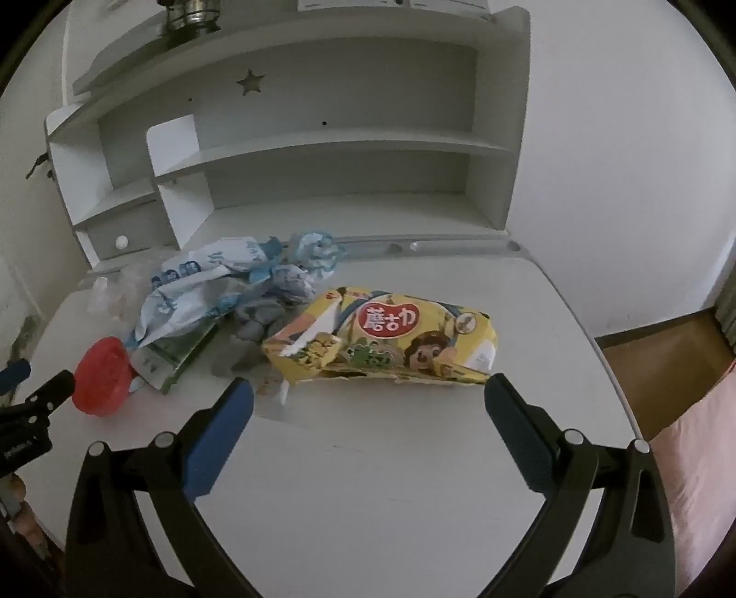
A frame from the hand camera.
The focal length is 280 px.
[request] Tell me the distance from the camera to the surface at column 263, row 209. (in cm)
[reply] 44.3
[request] Where along the depth axis is the surface at column 491, row 291, counting from the camera, in cm?
[reply] 28.3
[request] Looking at this photo, is the torn yellow snack box farther from the camera than the surface at column 246, row 228? Reply YES or NO.
[reply] NO
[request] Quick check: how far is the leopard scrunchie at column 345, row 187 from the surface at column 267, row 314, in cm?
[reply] Not visible
